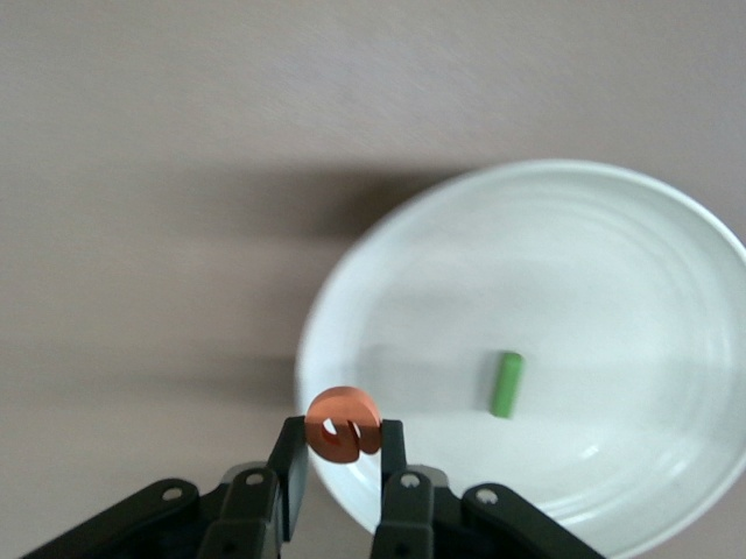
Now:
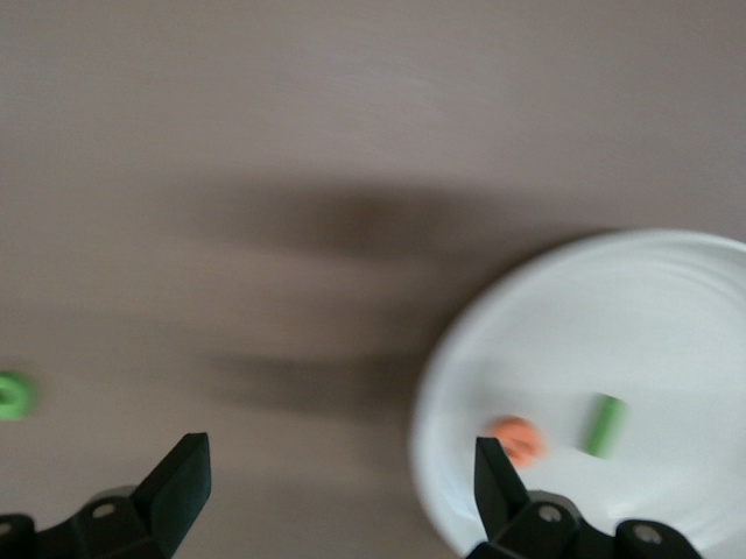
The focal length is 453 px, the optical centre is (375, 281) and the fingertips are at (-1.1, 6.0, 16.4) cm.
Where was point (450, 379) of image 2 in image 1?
[325, 350]
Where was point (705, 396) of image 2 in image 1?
[612, 342]
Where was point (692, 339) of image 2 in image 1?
[592, 282]
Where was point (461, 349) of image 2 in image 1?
[331, 318]
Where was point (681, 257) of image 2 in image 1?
[568, 193]
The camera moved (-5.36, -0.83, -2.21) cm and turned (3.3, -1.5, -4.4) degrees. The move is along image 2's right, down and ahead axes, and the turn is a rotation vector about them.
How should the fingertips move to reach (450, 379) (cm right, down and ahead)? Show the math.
Match in image 1: (325, 350)
Lens distortion: small
Without the rotation = (325, 350) rotated by (-3.3, 1.5, 4.4) degrees = (330, 373)
Shift in x = 330 − 450 = -120 px
Pixels from centre = 330 − 375 = -45 px
Depth = (focal length × move right − pixels from centre × move ahead) / shift = (453 × (-5.36) − (-45) × (-2.21)) / (-120) = (-2428.08 − 99.45) / (-120) = -2527.53 / (-120) = 21.1 cm
Right of the camera = (x − centre x) × depth / focal length = (450 − 375) × 21.1 / 453 = 3.5 cm
Down from the camera = (y − centre y) × depth / focal length = (379 − 281) × 21.1 / 453 = 4.6 cm
Offset = (right, down, depth) − fingertips = (3.5, 4.6, 21.1) − (-1.1, 6.0, 16.4) = (4.6, -1.4, 4.7) cm
Between the fingers? no
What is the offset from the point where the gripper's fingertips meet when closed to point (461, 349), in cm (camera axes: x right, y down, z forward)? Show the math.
Match in image 1: (331, 318)
Lens distortion: small
Without the rotation = (331, 318) rotated by (-3.3, 1.5, 4.4) degrees = (339, 341)
Shift in x = 339 − 461 = -122 px
Pixels from centre = 339 − 375 = -36 px
Depth = (focal length × move right − pixels from centre × move ahead) / shift = (453 × (-5.36) − (-36) × (-2.21)) / (-122) = (-2428.08 − 79.56) / (-122) = -2507.64 / (-122) = 20.6 cm
Right of the camera = (x − centre x) × depth / focal length = (461 − 375) × 20.6 / 453 = 3.9 cm
Down from the camera = (y − centre y) × depth / focal length = (349 − 281) × 20.6 / 453 = 3.1 cm
Offset = (right, down, depth) − fingertips = (3.9, 3.1, 20.6) − (-1.1, 6.0, 16.4) = (5.0, -2.9, 4.2) cm
Between the fingers? no
